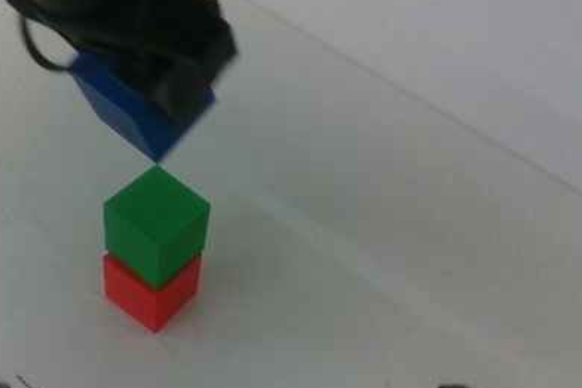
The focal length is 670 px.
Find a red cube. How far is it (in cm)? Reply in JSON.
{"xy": [150, 304], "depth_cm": 46.7}
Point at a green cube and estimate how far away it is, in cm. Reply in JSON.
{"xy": [156, 213], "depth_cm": 42.5}
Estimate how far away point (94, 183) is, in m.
0.566
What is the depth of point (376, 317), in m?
0.515
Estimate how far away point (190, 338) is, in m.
0.492
